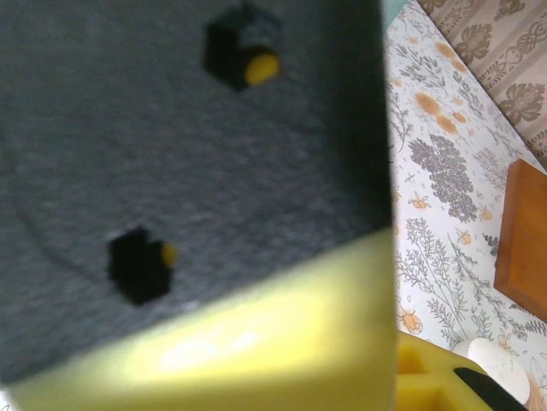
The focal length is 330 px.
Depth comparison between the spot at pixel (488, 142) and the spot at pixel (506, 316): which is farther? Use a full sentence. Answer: Of the spot at pixel (488, 142) and the spot at pixel (506, 316), the one sitting further away is the spot at pixel (488, 142).
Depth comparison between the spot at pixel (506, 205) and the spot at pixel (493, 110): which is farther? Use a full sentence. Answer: Of the spot at pixel (506, 205) and the spot at pixel (493, 110), the one sitting further away is the spot at pixel (493, 110).
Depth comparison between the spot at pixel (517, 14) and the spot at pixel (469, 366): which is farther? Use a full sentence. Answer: Of the spot at pixel (517, 14) and the spot at pixel (469, 366), the one sitting further away is the spot at pixel (517, 14).
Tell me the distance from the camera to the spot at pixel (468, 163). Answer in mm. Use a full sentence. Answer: Along the camera's viewing axis, the spot at pixel (468, 163) is 437 millimetres out.
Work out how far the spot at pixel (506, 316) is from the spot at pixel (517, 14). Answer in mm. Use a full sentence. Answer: The segment joining the spot at pixel (506, 316) and the spot at pixel (517, 14) has a length of 474 millimetres.
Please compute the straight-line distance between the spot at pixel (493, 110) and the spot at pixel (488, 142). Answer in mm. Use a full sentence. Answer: The estimated distance from the spot at pixel (488, 142) to the spot at pixel (493, 110) is 92 millimetres.
